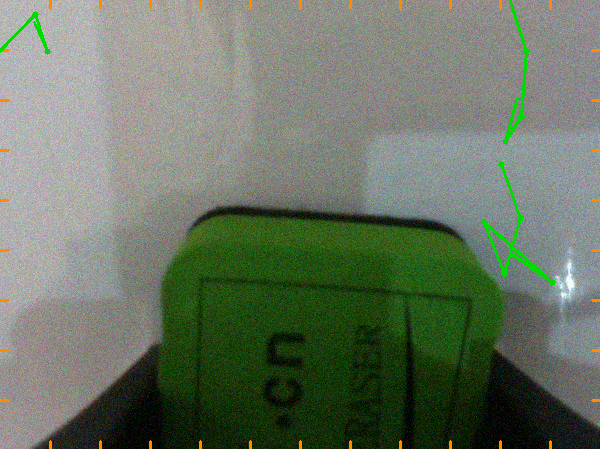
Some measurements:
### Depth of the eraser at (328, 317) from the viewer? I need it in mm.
94mm

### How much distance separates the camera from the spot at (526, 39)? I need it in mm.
99mm

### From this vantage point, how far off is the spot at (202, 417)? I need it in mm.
101mm

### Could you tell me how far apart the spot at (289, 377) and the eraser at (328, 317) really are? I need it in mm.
13mm

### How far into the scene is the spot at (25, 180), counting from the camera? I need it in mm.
113mm

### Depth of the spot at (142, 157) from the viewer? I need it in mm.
110mm

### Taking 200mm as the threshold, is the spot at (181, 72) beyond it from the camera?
Nope

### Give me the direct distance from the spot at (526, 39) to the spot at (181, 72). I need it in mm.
61mm

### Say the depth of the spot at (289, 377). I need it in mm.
98mm

